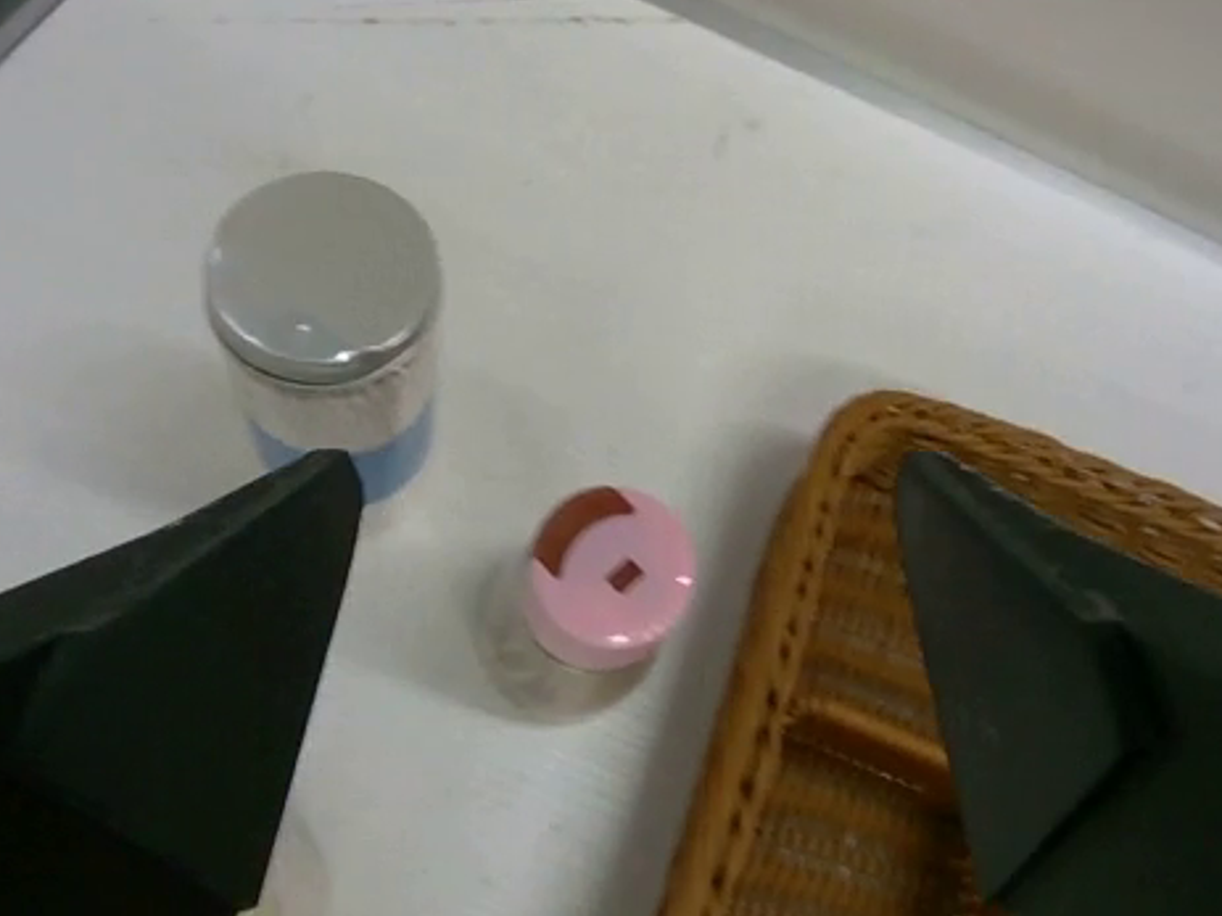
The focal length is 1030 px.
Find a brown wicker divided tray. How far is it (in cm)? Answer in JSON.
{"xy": [819, 867], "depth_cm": 35.6}
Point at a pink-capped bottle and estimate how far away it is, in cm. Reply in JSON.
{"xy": [584, 608], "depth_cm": 28.0}
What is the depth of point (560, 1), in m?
0.513
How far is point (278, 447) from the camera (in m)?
0.299
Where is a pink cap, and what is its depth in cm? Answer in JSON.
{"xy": [613, 555], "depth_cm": 28.7}
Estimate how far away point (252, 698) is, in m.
0.113
